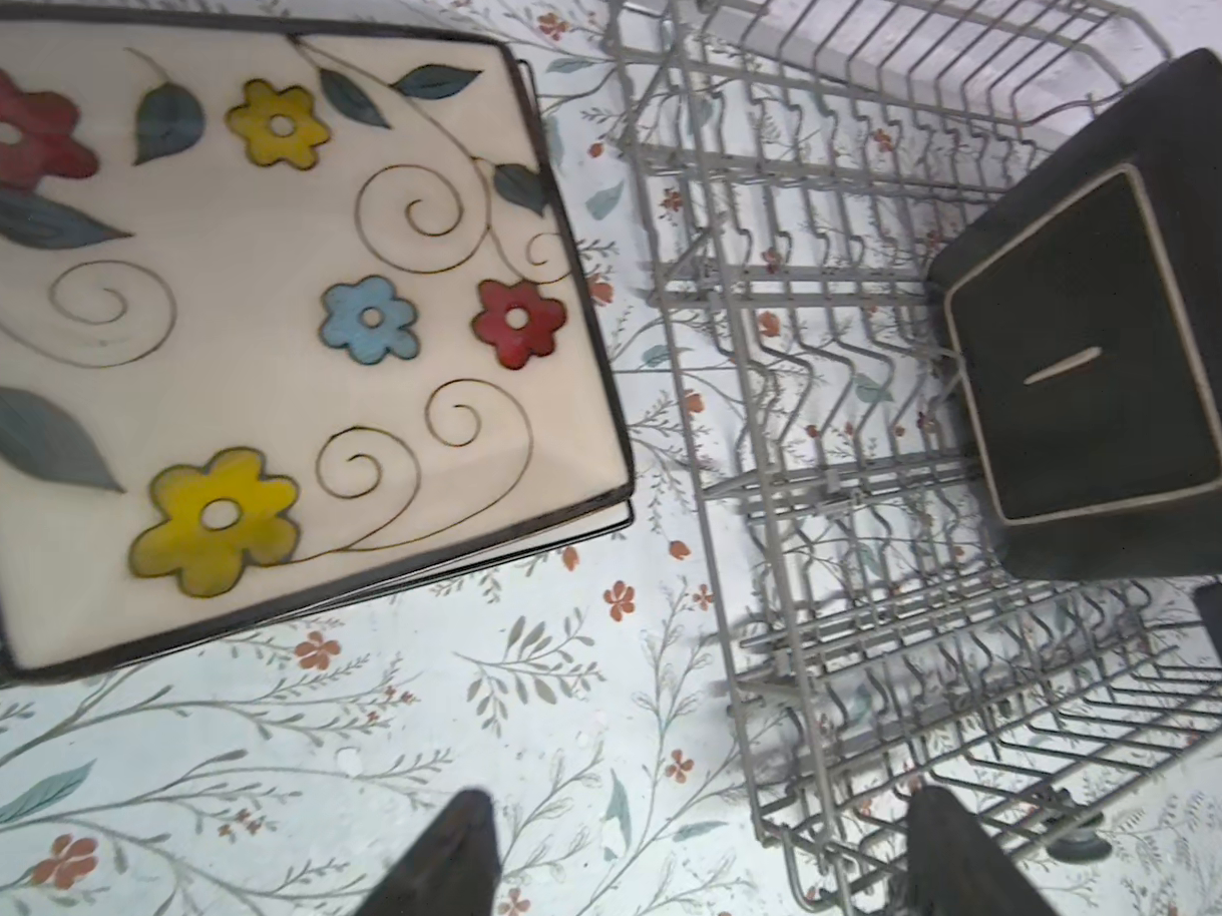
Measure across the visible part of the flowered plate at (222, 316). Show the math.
Physical span ≈ 21.9 cm
Edges: (203, 15), (312, 614)
Apparent span = √((312 − 203)² + (614 − 15)²) = 609 px
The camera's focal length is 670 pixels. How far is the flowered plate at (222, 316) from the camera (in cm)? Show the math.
Depth = focal length × physical span ÷ apparent span = 670 × 21.9 ÷ 609 = 24.1 cm
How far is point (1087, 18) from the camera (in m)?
0.489
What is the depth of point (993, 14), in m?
0.485
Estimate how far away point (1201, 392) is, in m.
0.275
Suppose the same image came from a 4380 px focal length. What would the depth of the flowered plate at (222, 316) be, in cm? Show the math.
Depth = focal length × physical span ÷ apparent span = 4380 × 21.9 ÷ 609 = 157.5 cm
